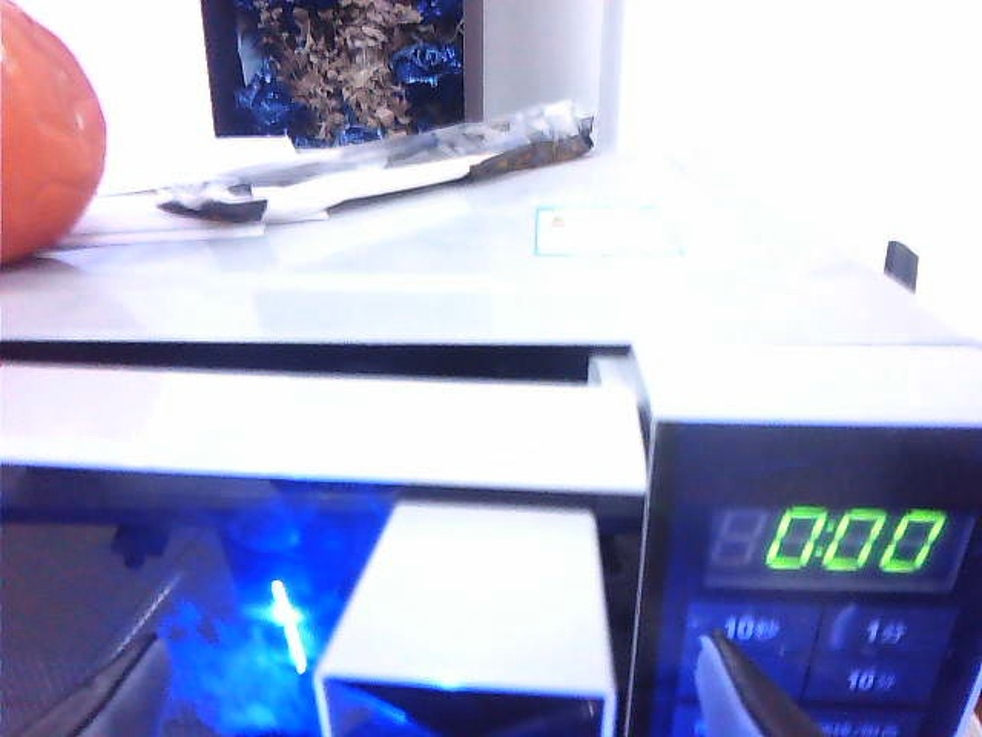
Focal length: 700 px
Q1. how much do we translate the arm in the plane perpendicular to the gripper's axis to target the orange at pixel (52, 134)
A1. 10.7 cm to the left; 3.9 cm up

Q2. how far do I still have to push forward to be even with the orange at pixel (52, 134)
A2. 11.8 cm

